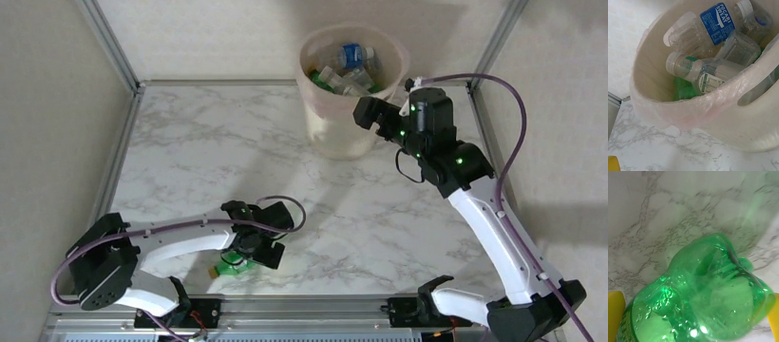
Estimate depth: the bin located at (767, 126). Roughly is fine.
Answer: Approx. 267 mm.
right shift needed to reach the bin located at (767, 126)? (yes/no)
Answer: Yes.
